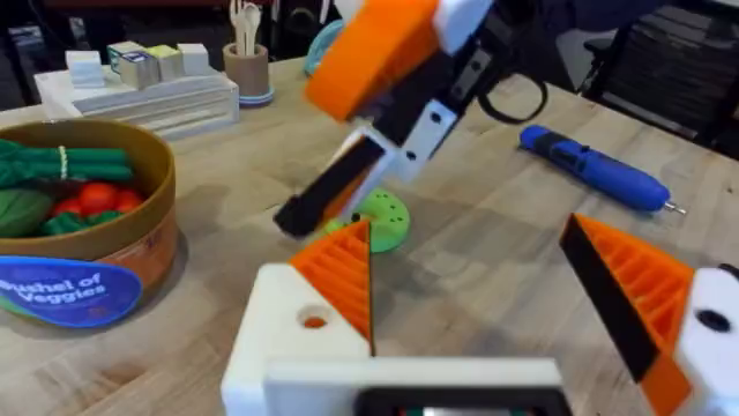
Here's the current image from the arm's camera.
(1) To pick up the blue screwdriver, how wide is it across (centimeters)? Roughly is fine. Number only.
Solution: 4
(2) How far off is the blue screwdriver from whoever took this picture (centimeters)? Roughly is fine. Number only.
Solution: 55
